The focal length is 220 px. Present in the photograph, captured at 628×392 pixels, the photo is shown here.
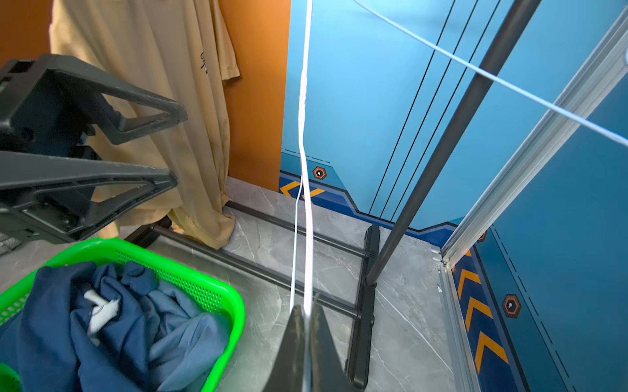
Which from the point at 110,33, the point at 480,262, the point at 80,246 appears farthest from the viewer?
the point at 480,262

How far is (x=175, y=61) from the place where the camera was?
0.368m

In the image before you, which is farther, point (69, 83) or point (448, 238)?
point (448, 238)

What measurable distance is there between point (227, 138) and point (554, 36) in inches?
28.38

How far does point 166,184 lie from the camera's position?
0.152 m

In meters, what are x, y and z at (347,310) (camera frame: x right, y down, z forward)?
(0.087, 0.240, 0.473)

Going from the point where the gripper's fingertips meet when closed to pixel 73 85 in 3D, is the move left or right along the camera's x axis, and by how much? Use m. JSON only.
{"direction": "left", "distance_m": 0.168}

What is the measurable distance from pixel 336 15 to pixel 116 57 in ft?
1.363

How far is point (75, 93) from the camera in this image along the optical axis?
0.161m

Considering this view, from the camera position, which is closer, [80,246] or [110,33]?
[110,33]

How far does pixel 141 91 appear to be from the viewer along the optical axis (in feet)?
0.555

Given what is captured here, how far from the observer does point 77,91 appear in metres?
0.160

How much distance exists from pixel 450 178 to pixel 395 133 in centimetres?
19.5

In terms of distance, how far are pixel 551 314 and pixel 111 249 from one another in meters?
0.823

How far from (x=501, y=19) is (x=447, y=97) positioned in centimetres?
14.1

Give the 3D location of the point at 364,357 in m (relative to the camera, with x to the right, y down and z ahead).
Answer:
(0.107, 0.288, 0.407)

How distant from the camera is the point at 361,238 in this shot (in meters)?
0.673

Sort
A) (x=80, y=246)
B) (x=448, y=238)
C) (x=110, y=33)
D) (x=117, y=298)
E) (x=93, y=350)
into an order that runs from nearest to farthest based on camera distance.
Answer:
(x=110, y=33) < (x=93, y=350) < (x=117, y=298) < (x=80, y=246) < (x=448, y=238)

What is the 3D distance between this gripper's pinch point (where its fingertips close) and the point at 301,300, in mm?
449

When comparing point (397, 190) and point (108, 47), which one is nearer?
point (108, 47)

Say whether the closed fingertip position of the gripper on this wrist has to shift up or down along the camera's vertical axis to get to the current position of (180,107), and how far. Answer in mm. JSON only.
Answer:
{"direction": "up", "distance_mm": 116}

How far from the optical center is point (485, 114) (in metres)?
0.494

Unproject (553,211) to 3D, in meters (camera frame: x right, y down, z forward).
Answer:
(0.473, 0.036, 0.421)

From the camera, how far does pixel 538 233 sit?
0.441m

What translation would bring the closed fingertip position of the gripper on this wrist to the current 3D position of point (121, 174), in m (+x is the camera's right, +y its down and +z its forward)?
(-0.113, -0.060, 0.037)

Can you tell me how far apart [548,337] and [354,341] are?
0.325 metres

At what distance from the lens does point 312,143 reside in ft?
2.156
